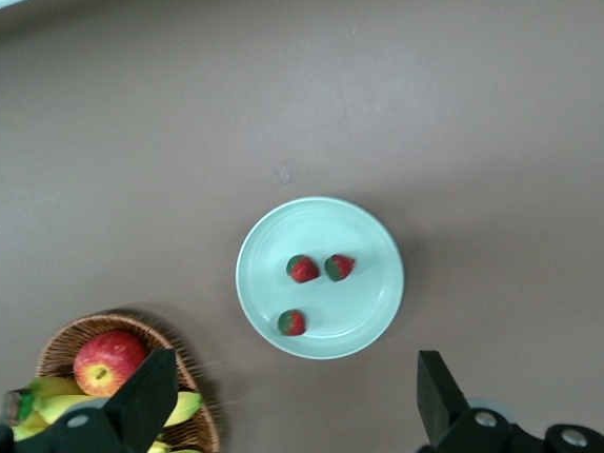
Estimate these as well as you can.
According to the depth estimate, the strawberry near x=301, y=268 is 0.47 metres from the camera.
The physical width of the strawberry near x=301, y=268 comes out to 0.03 metres.
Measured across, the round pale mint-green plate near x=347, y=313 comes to 0.20 metres.
